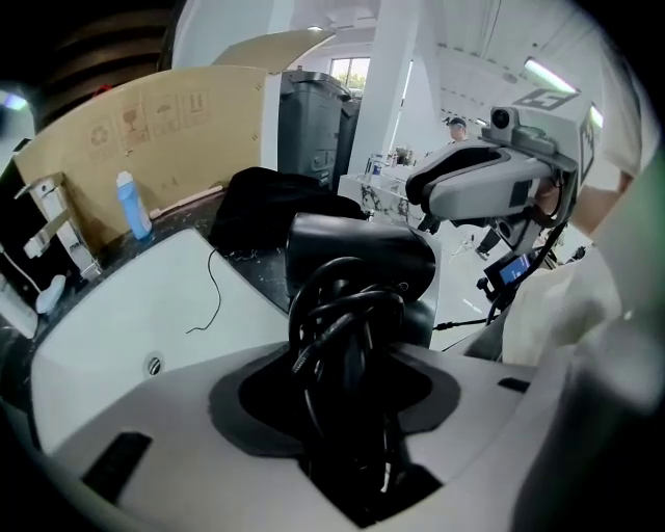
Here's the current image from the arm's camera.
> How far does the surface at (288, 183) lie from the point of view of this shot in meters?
Maybe 0.351 meters.
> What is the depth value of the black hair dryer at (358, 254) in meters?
Its depth is about 0.114 meters.
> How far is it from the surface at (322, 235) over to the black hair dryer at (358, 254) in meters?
Estimated: 0.030 meters.
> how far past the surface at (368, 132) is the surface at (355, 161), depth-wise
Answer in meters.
I'd say 0.171 meters.
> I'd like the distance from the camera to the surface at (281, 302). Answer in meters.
Its depth is about 0.136 meters.
